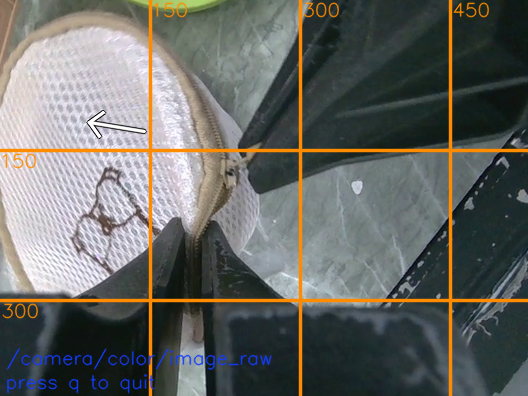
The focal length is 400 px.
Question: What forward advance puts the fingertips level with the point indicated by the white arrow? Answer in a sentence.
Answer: Ignoring sideways offset, the point indicated by the white arrow is ahead of the fingertips along the gripper's axis by 4 centimeters.

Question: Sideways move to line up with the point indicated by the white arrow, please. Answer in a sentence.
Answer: Compared with the fingertips, the point indicated by the white arrow sits off to the side by 5 centimeters left.

